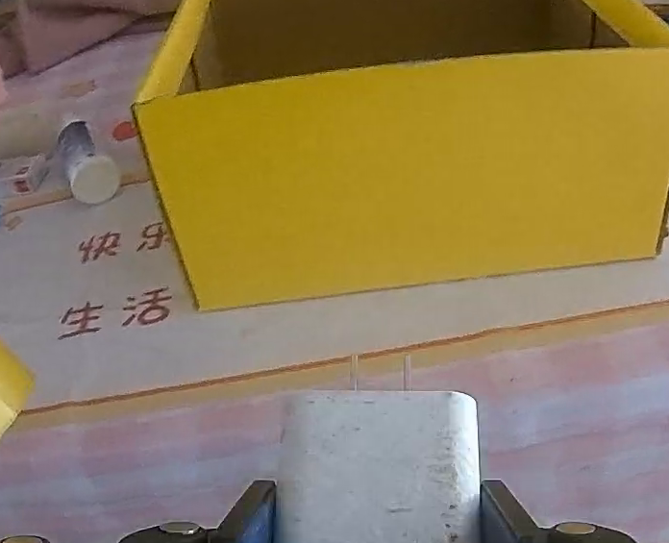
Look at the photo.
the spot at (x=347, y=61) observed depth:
50 cm.
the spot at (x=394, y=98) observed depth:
29 cm.
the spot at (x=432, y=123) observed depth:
30 cm.
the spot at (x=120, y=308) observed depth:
38 cm.
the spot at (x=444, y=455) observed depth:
13 cm.
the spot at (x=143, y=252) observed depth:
41 cm.
